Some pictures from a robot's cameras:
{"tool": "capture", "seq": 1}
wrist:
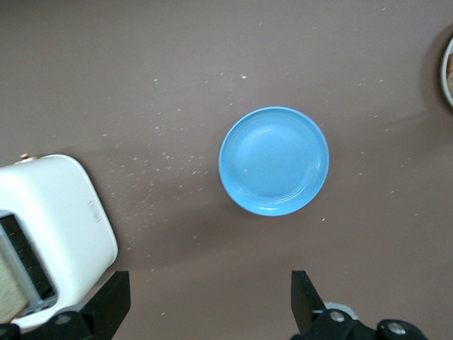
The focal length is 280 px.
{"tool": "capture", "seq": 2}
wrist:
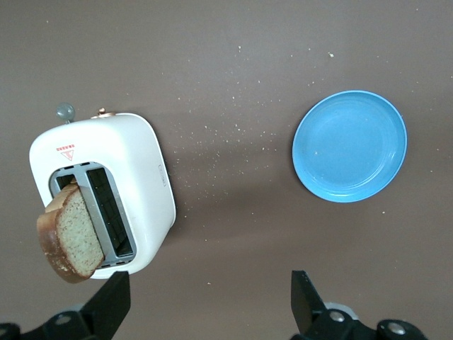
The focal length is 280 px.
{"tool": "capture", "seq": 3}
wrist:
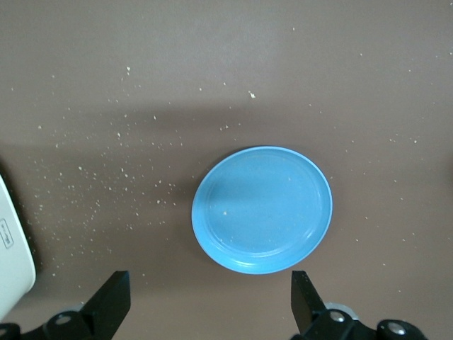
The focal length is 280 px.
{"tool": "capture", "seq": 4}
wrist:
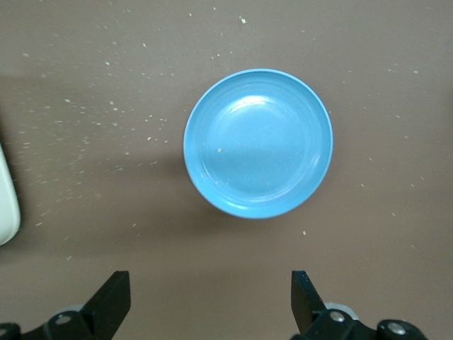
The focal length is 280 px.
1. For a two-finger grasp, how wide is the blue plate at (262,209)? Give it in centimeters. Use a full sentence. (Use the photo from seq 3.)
The true width of the blue plate at (262,209) is 19.8 cm.
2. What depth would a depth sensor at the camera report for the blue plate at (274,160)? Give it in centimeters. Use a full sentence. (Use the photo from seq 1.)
The z-distance from the camera to the blue plate at (274,160) is 50.8 cm.
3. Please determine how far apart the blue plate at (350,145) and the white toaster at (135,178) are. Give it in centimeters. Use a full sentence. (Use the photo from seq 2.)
The distance separating the blue plate at (350,145) and the white toaster at (135,178) is roughly 37.0 cm.
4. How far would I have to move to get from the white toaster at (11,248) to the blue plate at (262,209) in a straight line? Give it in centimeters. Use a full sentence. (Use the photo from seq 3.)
The distance of the white toaster at (11,248) from the blue plate at (262,209) is about 32.9 cm.
